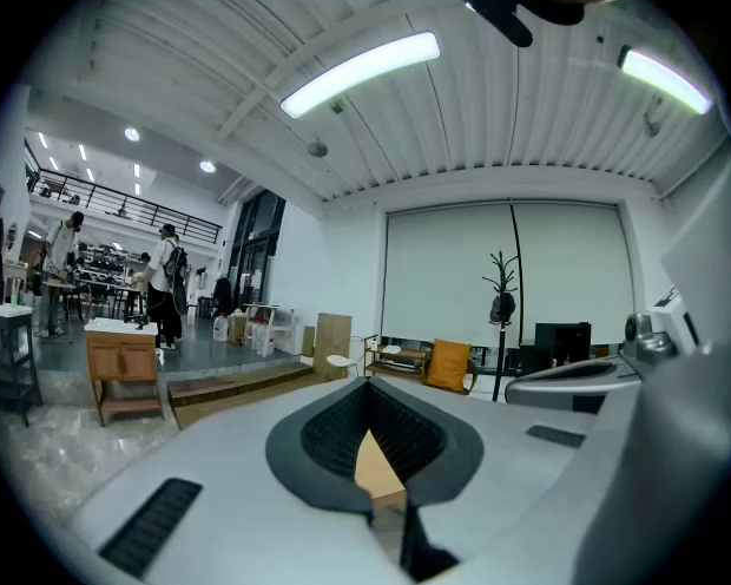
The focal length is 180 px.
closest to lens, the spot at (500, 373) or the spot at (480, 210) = The spot at (500, 373).
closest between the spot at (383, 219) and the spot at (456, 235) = The spot at (456, 235).
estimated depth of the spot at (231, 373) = 1.73 meters.
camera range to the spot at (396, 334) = 2.36 meters.
